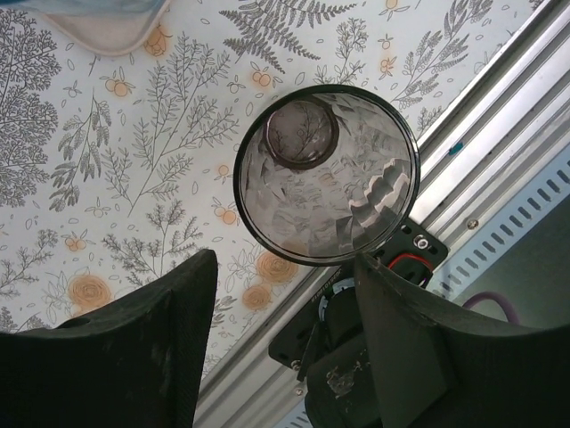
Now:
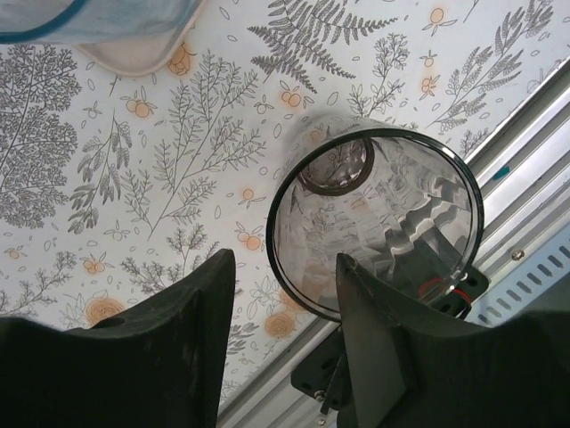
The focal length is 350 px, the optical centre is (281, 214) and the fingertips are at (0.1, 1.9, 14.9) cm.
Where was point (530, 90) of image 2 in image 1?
[476, 71]
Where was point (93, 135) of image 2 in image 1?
[74, 114]
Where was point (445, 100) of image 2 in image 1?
[402, 80]
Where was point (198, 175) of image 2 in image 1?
[175, 152]
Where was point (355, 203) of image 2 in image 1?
[323, 176]
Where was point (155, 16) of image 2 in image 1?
out of view
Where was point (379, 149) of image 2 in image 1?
[344, 125]
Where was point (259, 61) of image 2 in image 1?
[231, 43]
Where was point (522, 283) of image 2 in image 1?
[478, 251]
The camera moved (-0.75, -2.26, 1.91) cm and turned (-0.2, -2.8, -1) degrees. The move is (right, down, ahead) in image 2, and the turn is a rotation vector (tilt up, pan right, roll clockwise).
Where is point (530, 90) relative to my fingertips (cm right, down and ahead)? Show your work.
Match in image 1: (476, 71)
Lens distortion: small
Corrected for the turn = (476, 71) rotated by (0.2, 2.8, 1) degrees = (502, 69)
Parallax in x = 502 - 530 = -28 px
Pixels from centre = 502 - 281 = 221 px
Depth = (focal length * move right - pixels from centre * move ahead) / parallax = (350 * (-0.75) - 221 * 1.91) / (-28) = (-262.5 - 422.11) / (-28) = -684.61 / (-28) = 24.5 cm
Right of the camera ≈ 17.7 cm
Down from the camera ≈ -8.8 cm
From the fingertips = (right, down, depth) - fingertips = (17.7, -8.8, 24.5) - (0.1, 1.9, 14.9) = (17.6, -10.7, 9.6) cm
Is that point where the fingertips would close? no
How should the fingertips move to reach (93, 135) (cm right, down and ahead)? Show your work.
Match in image 1: (74, 114)
Lens distortion: small
Corrected for the turn = (74, 114) rotated by (0.2, 2.8, 1) degrees = (98, 112)
Parallax in y = 112 - 135 = -23 px
Pixels from centre = 112 - 214 = -102 px
Depth = (focal length * move down - pixels from centre * move ahead) / parallax = (350 * (-2.26) - (-102) * 1.91) / (-23) = (-791 - (-194.82)) / (-23) = -596.18 / (-23) = 25.9 cm
Right of the camera = (x - centre x) * depth / focal length = (93 - 281) * 25.9 / 350 = -13.9 cm
Down from the camera = (y - centre y) * depth / focal length = (135 - 214) * 25.9 / 350 = -5.8 cm
From the fingertips = (right, down, depth) - fingertips = (-13.9, -5.8, 25.9) - (0.1, 1.9, 14.9) = (-14.0, -7.7, 11.0) cm
Is that point where the fingertips would close? no
